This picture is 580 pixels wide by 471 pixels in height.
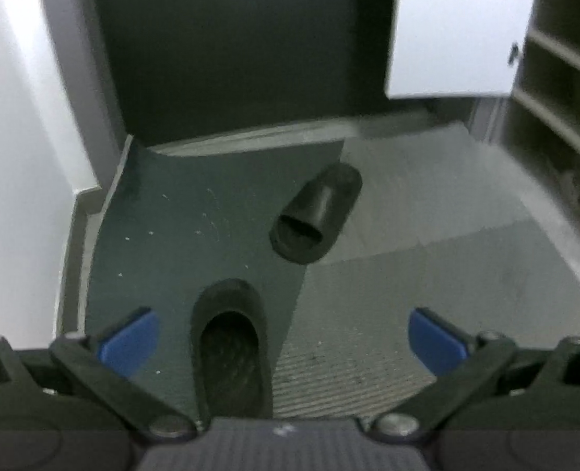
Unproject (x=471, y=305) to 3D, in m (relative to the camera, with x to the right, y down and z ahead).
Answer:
(0.328, 0.129, 0.641)

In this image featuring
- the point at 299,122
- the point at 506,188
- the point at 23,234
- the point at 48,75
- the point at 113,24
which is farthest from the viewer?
the point at 299,122

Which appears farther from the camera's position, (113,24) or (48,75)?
(113,24)

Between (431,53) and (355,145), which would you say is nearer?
(431,53)

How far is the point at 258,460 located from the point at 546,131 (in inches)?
49.15

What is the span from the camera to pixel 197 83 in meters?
0.887

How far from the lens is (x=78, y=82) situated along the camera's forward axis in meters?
0.645

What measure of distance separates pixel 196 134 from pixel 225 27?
0.301 meters

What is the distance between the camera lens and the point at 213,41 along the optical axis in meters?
0.824

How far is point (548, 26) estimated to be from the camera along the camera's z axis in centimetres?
70.9

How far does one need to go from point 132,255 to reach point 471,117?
91.2cm

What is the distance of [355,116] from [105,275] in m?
0.775

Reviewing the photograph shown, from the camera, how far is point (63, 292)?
604 mm

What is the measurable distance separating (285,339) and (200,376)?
15.0cm

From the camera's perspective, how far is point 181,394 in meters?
0.543

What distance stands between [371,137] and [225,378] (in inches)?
28.19

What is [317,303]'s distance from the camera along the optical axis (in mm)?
654

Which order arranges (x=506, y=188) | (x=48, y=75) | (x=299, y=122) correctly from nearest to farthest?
1. (x=48, y=75)
2. (x=506, y=188)
3. (x=299, y=122)

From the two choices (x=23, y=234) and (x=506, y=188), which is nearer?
(x=23, y=234)

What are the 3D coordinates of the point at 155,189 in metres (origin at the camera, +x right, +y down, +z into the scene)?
(-0.307, -0.103, 0.846)

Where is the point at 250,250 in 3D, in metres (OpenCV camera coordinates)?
(-0.074, 0.028, 0.733)

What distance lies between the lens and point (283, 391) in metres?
0.551

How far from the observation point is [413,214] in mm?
793
